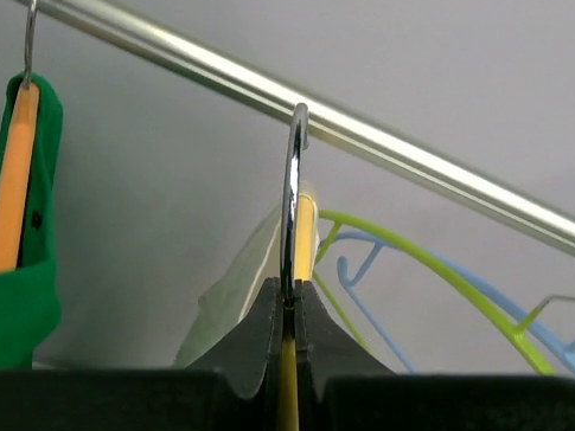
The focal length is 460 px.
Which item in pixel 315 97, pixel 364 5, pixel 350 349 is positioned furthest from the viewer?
pixel 364 5

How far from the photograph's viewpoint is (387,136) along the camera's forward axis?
22.2cm

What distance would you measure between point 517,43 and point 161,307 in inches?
19.64

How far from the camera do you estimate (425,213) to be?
0.534m

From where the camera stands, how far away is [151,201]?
0.507m

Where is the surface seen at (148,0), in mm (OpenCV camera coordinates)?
(-117, -181, 397)

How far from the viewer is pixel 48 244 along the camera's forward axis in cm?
22.6

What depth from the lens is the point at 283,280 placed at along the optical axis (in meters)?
0.134

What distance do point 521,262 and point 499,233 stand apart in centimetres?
6.3

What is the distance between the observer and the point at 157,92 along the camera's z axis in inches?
17.35

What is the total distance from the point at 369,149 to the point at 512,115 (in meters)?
0.322

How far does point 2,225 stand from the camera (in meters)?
0.198

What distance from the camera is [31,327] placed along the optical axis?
18.2cm

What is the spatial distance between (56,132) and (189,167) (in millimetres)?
168

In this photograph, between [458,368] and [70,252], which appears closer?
[70,252]

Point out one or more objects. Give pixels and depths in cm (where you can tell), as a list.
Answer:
- rail (452, 175): 22.7 cm
- orange hanger (7, 193)

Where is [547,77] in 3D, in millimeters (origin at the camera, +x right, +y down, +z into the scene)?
(257, -137, 452)

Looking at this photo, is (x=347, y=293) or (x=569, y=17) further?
(x=347, y=293)
